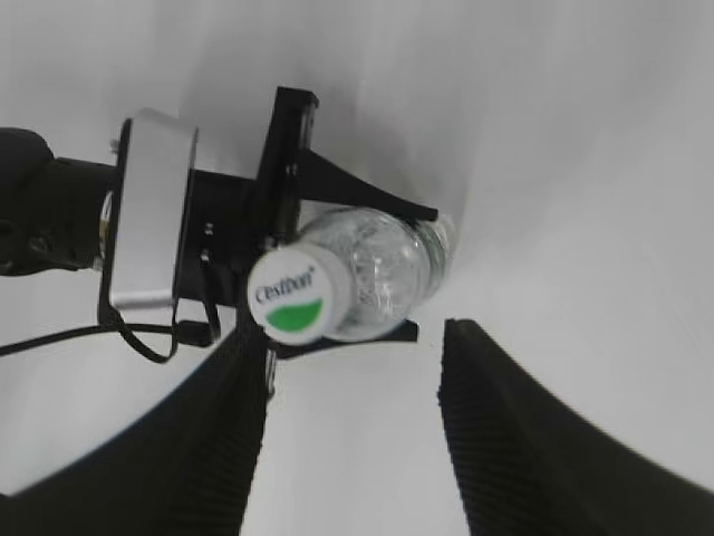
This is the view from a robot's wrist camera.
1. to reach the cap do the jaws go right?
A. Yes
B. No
B
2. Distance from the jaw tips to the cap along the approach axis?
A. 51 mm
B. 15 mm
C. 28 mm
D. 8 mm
A
